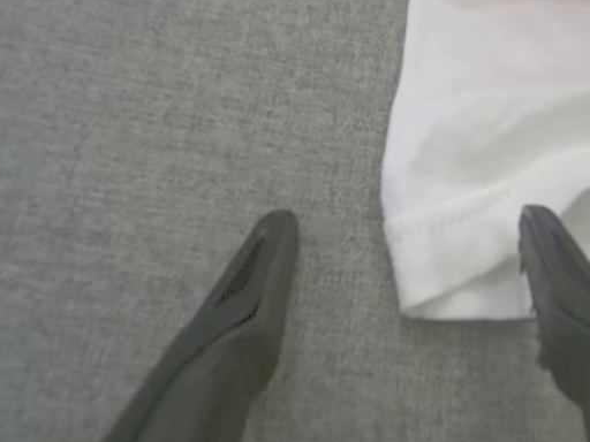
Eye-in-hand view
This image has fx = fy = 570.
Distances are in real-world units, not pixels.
How much distance lies between pixel (233, 7) and pixel (290, 382), point to point? Use a full sentence. The distance separating pixel (233, 7) and pixel (290, 382) is roughly 77 mm.
How much distance lies between pixel (403, 410) and pixel (515, 397), point to point? Use a full sentence. The distance separating pixel (403, 410) and pixel (515, 397) is roughly 21 mm.
How much distance lies between pixel (332, 319) and pixel (199, 40), point to point? Use a full sentence. The distance separating pixel (332, 319) and pixel (199, 40) is roughly 62 mm.
Checking: how far is pixel (290, 382) from my camera right now? Use a full sentence. Seen from the camera, pixel (290, 382) lies at a depth of 98 mm.
Let me know the depth of pixel (403, 410). Use a full sentence. The distance between the lens and pixel (403, 410) is 98 mm.
Estimate the camera's range to pixel (515, 397). Use a full sentence. The distance between the lens and pixel (515, 397) is 99 mm.
